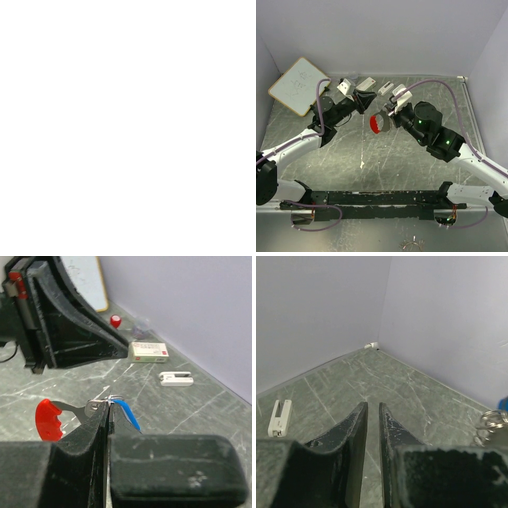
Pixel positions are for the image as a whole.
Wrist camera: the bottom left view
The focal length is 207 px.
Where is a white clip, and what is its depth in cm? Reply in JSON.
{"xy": [176, 378], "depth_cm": 61.1}
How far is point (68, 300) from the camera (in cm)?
19.5
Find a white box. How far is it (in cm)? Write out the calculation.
Pixel: (149, 351)
Edges: (148, 362), (149, 342)
Span in pixels = √((149 - 148)² + (362 - 342)²) = 20 px
Actual span ≈ 6.3 cm
Distance from the camera = focal length × actual span / span in pixels = 207 × 6.3 / 20 = 65.2 cm
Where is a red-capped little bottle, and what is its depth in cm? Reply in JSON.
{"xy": [115, 321], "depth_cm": 61.6}
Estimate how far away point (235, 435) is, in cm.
58.5
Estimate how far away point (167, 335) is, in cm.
72.9
